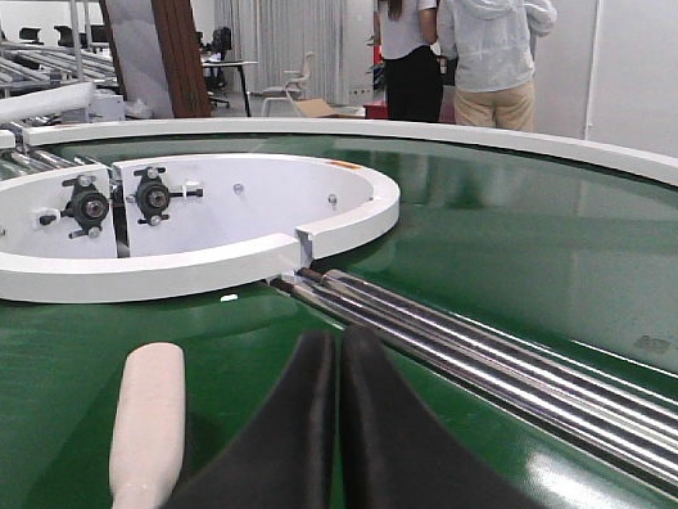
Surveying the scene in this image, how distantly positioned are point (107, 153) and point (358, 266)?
0.898 m

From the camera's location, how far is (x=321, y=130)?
166.5 centimetres

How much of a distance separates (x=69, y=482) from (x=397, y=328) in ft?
0.972

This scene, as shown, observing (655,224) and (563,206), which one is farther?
(563,206)

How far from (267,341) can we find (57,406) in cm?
17.2

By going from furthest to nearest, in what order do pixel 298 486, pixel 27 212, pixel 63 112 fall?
pixel 63 112
pixel 27 212
pixel 298 486

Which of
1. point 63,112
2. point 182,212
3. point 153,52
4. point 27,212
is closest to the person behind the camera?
point 27,212

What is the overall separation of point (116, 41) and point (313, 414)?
2345mm

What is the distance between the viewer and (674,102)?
115.59 inches

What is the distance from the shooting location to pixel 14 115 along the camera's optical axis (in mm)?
1761

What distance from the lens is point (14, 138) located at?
142.0 centimetres

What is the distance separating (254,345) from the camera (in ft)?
1.811

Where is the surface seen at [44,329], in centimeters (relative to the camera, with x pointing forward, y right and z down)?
(57.8, -26.5, 6.7)

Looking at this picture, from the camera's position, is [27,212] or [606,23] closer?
[27,212]

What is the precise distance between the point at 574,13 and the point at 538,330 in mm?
3065

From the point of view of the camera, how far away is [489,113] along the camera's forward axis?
9.390 ft

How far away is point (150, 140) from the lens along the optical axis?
1589mm

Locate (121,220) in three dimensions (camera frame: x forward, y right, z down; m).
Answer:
(1.094, -0.375, -0.059)

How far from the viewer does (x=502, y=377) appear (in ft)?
1.645

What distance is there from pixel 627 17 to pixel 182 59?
2185mm

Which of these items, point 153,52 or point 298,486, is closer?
point 298,486

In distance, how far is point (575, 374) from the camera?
50.6 centimetres

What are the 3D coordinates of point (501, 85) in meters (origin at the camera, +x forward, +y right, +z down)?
(2.765, 0.713, -0.743)
